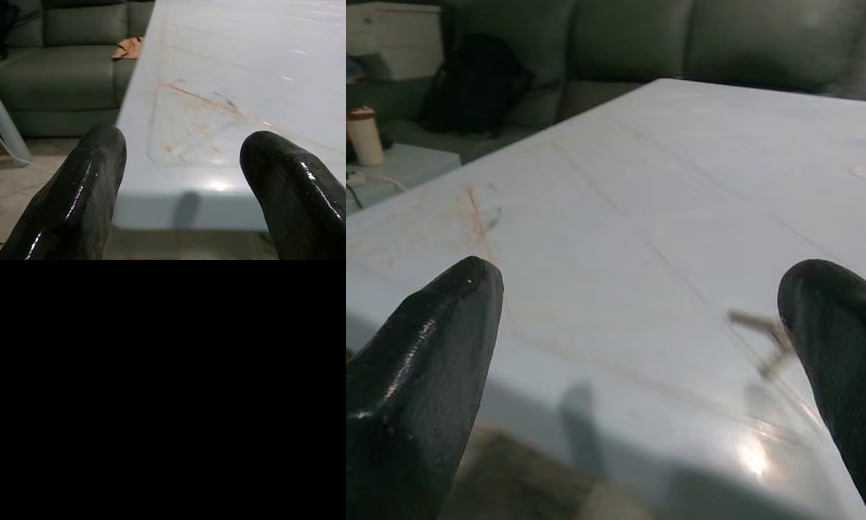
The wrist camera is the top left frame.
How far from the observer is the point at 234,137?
0.807 feet

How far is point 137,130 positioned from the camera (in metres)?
0.250

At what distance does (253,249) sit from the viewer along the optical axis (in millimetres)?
957

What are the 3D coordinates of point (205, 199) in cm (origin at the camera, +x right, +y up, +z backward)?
(2.3, -4.9, -19.9)

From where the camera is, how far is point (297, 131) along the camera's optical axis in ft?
0.843

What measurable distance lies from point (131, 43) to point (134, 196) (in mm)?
1201

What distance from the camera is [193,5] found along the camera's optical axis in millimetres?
814

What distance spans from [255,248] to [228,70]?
0.784 meters

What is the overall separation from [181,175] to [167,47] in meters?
0.312

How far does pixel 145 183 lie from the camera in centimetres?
19.5

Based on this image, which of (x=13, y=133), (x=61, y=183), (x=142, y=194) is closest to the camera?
(x=61, y=183)

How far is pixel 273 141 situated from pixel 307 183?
22 millimetres

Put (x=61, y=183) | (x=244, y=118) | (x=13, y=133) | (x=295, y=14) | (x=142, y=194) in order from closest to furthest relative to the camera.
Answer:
(x=61, y=183) → (x=142, y=194) → (x=244, y=118) → (x=295, y=14) → (x=13, y=133)

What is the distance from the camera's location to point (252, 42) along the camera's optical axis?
0.486m

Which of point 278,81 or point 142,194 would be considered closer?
point 142,194

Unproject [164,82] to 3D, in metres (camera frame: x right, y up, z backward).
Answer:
(-0.011, 0.060, -0.342)

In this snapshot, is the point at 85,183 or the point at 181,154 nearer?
the point at 85,183

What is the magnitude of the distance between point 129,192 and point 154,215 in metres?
0.027

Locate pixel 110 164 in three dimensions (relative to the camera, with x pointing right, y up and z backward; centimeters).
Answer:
(-1.8, -1.0, -8.0)

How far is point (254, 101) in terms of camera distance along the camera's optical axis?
303mm

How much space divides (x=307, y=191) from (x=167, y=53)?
39.7 cm

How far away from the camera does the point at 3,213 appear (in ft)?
3.473
